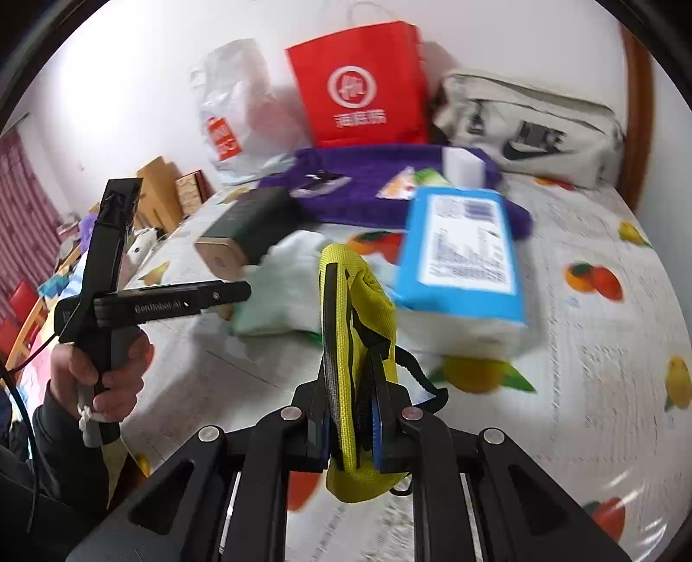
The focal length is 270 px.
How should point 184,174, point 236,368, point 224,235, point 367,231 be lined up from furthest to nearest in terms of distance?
point 184,174, point 367,231, point 224,235, point 236,368

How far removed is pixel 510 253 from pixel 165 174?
1118 millimetres

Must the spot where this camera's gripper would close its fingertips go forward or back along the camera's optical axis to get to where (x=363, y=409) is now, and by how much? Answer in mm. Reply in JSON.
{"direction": "back", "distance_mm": 35}

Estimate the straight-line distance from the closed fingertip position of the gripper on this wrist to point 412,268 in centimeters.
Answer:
8.3

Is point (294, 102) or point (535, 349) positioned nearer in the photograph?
point (535, 349)

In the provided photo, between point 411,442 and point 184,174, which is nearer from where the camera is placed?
point 411,442

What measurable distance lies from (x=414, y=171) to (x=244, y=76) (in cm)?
37.4

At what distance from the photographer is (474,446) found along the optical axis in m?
0.067

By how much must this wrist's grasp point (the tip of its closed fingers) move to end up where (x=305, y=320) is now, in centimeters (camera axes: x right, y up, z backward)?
(-4.0, 1.4, -9.6)

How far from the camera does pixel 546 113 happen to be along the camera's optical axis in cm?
26.4

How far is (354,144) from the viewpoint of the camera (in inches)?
18.02

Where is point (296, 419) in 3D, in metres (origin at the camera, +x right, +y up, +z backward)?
(-0.017, -0.039, -0.074)

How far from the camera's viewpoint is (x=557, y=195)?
0.987ft

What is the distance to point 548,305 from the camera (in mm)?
193

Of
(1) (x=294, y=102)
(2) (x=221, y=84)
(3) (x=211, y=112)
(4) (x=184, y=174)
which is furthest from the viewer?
(4) (x=184, y=174)

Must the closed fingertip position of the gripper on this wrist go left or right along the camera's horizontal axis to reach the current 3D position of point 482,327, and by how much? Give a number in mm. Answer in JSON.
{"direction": "right", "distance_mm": 80}

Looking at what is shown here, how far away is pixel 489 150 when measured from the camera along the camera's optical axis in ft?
1.153

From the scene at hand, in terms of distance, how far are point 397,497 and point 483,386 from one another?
9.7 centimetres

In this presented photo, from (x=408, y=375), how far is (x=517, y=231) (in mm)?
207

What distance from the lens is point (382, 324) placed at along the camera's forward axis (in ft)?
0.420

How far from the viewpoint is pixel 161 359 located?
0.247m

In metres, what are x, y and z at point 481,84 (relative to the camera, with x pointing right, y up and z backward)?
(0.210, 0.339, -0.292)

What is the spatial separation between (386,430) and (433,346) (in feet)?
0.400

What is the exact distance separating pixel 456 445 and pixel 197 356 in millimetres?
257

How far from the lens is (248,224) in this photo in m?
0.274

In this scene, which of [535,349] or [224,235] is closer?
[535,349]

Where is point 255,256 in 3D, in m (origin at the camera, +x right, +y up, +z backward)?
(-0.109, 0.043, -0.286)
